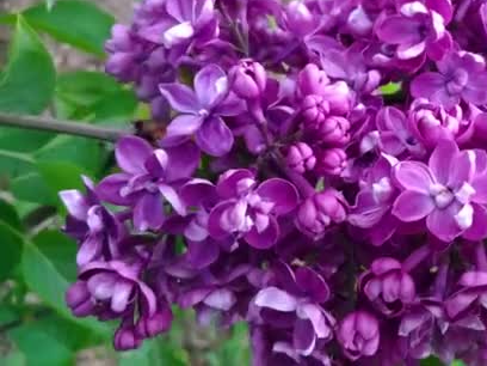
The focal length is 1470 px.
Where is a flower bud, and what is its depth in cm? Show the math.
Position in the image: (388, 286)
Edge pixels: (373, 262), (402, 310)
Apparent size = √((402 - 373)² + (310 - 262)²) = 56 px
True size ≈ 1.1 cm
Depth = focal length · true size / apparent size = 1470 · 1.1 / 56 = 28.9 cm
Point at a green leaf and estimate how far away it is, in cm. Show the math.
Position in the image: (73, 24)
Edge pixels: (24, 11), (110, 32)
Apparent size = √((110 - 24)² + (32 - 11)²) = 89 px
True size ≈ 2.5 cm
Depth = focal length · true size / apparent size = 1470 · 2.5 / 89 = 41.3 cm
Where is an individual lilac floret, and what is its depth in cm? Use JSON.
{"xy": [449, 193], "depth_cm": 29.2}
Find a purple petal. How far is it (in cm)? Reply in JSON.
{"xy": [399, 30], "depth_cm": 32.2}
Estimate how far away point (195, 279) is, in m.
0.317
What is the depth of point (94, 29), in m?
0.411
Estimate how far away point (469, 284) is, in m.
0.292
